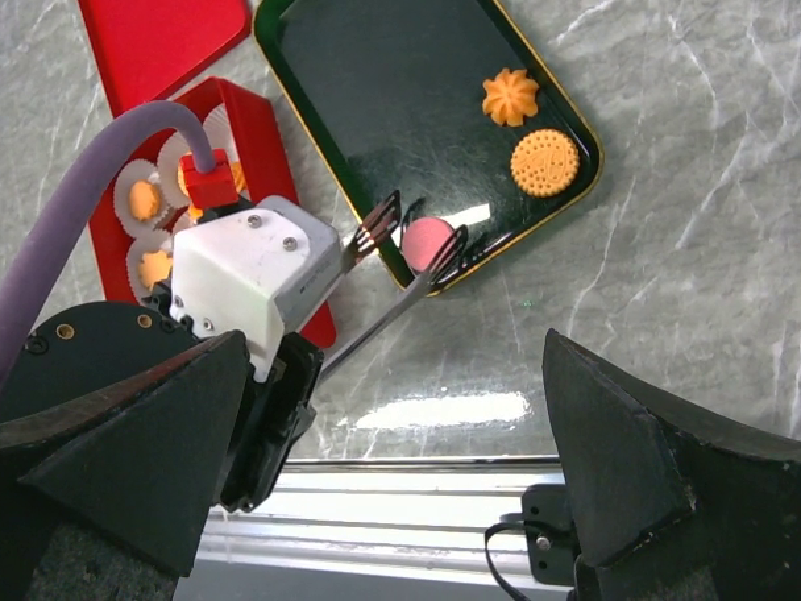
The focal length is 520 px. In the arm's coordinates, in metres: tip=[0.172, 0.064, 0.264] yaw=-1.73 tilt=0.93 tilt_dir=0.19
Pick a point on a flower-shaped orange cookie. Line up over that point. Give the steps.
Flower-shaped orange cookie: at (511, 92)
Spot straight below the gripper: (550, 300)
Gap right in the picture ≈ -0.027 m
Gap up in the picture ≈ 0.153 m
Picture right, in the arm's axes = (cos(yaw), sin(yaw)) = (cos(-1.73), sin(-1.73)) = (-0.159, -0.987)
Picture up, in the arm's axes = (-sin(yaw), cos(yaw)) = (0.987, -0.159)
Move = gap right · picture right + gap up · picture up = -0.027 · (-0.159, -0.987) + 0.153 · (0.987, -0.159) = (0.155, 0.002) m
Goal = tip + move = (0.172, 0.064) + (0.155, 0.002) = (0.327, 0.066) m
Length of the move = √(0.155² + 0.002²) = 0.155 m
Already lined up (within 0.02 m)? 0.155 ≥ 0.02, so no
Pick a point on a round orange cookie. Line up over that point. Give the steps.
Round orange cookie: at (544, 162)
Spot straight below the gripper: (550, 300)
Gap right in the picture ≈ -0.002 m
Gap up in the picture ≈ 0.100 m
Picture right, in the arm's axes = (cos(yaw), sin(yaw)) = (cos(-1.73), sin(-1.73)) = (-0.159, -0.987)
Picture up, in the arm's axes = (-sin(yaw), cos(yaw)) = (0.987, -0.159)
Move = gap right · picture right + gap up · picture up = -0.002 · (-0.159, -0.987) + 0.100 · (0.987, -0.159) = (0.099, -0.014) m
Goal = tip + move = (0.172, 0.064) + (0.099, -0.014) = (0.271, 0.050) m
Length of the move = √(0.099² + (-0.014)²) = 0.100 m
Already lined up (within 0.02 m)? 0.100 ≥ 0.02, so no
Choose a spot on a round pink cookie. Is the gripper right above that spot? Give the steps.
Round pink cookie: at (427, 235)
Spot straight below the gripper: (550, 300)
Gap right in the picture ≈ -0.094 m
Gap up in the picture ≈ 0.050 m
Picture right, in the arm's axes = (cos(yaw), sin(yaw)) = (cos(-1.73), sin(-1.73)) = (-0.159, -0.987)
Picture up, in the arm's axes = (-sin(yaw), cos(yaw)) = (0.987, -0.159)
Move = gap right · picture right + gap up · picture up = -0.094 · (-0.159, -0.987) + 0.050 · (0.987, -0.159) = (0.064, 0.085) m
Goal = tip + move = (0.172, 0.064) + (0.064, 0.085) = (0.236, 0.149) m
Length of the move = √(0.064² + 0.085²) = 0.106 m
Lined up (within 0.02 m)? 0.106 ≥ 0.02, so no
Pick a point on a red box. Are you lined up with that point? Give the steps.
Red box: at (269, 178)
Spot straight below the gripper: (550, 300)
Gap right in the picture ≈ -0.231 m
Gap up in the picture ≈ 0.101 m
Picture right, in the arm's axes = (cos(yaw), sin(yaw)) = (cos(-1.73), sin(-1.73)) = (-0.159, -0.987)
Picture up, in the arm's axes = (-sin(yaw), cos(yaw)) = (0.987, -0.159)
Move = gap right · picture right + gap up · picture up = -0.231 · (-0.159, -0.987) + 0.101 · (0.987, -0.159) = (0.136, 0.212) m
Goal = tip + move = (0.172, 0.064) + (0.136, 0.212) = (0.308, 0.276) m
Length of the move = √(0.136² + 0.212²) = 0.252 m
Lined up (within 0.02 m)? 0.252 ≥ 0.02, so no
